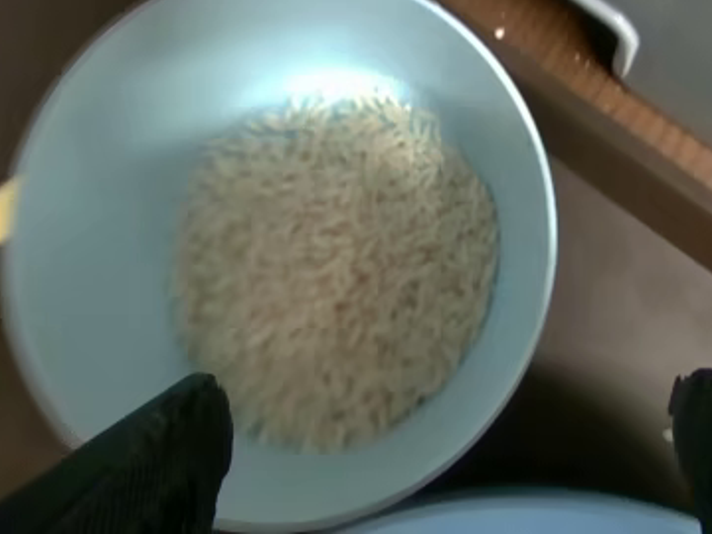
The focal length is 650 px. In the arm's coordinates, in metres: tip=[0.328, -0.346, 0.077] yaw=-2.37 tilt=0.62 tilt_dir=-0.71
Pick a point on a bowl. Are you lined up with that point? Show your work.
Bowl: pixel (271, 32)
Spot straight below the gripper: (460, 353)
Gap right in the picture ≈ -0.047 m
Gap up in the picture ≈ 0.081 m
Picture right, in the arm's axes = (cos(yaw), sin(yaw)) = (cos(-2.37), sin(-2.37)) = (-0.717, -0.697)
Picture up, in the arm's axes = (-sin(yaw), cos(yaw)) = (0.697, -0.717)
Move = gap right × picture right + gap up × picture up = -0.047 × (-0.717, -0.697) + 0.081 × (0.697, -0.717) = (0.090, -0.025) m
Goal = tip + move = (0.328, -0.346) + (0.090, -0.025) = (0.418, -0.371) m
Length of the move = √(0.090² + (-0.025)²) = 0.093 m
Lined up (within 0.02 m)? 0.093 ≥ 0.02, so no
